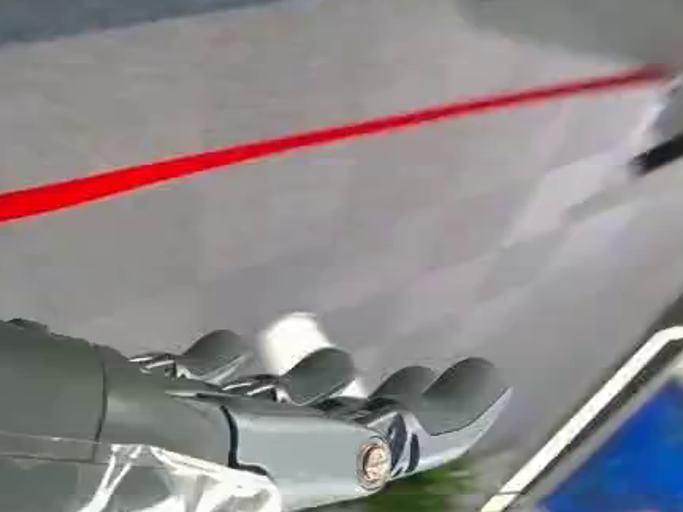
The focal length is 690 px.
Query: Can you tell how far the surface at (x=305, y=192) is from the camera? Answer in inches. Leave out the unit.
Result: 86.5
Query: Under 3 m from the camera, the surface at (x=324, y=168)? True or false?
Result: True
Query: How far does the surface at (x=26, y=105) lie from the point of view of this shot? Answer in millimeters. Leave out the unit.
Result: 1419
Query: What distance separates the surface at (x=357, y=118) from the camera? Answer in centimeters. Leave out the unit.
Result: 204.5
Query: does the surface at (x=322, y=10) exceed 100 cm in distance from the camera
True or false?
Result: True
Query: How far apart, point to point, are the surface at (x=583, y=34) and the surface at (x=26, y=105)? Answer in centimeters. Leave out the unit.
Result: 111.6
